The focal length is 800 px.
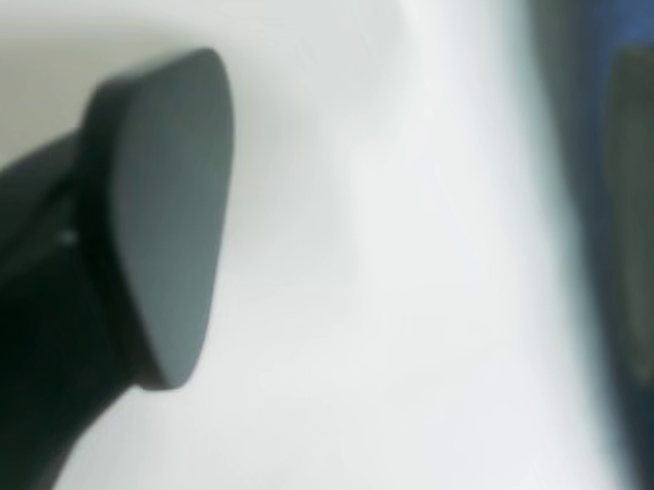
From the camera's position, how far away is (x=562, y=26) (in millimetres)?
170

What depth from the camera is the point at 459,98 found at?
17.1 centimetres

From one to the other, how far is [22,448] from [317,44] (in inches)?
4.19

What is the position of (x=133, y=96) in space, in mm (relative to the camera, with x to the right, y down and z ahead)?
(-21, -17, 90)

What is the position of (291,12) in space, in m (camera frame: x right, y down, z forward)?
(-0.007, -0.049, 0.166)

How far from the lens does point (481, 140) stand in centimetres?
17.2

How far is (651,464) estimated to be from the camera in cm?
17.7

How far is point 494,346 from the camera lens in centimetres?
17.6

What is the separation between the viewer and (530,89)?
17.1 cm

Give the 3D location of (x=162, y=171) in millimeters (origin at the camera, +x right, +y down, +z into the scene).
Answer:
(-19, -9, 98)

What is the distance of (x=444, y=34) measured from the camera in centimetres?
16.9

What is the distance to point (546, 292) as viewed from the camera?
0.175m

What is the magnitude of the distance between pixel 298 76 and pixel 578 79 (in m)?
0.062

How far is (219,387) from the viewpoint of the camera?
17.1cm
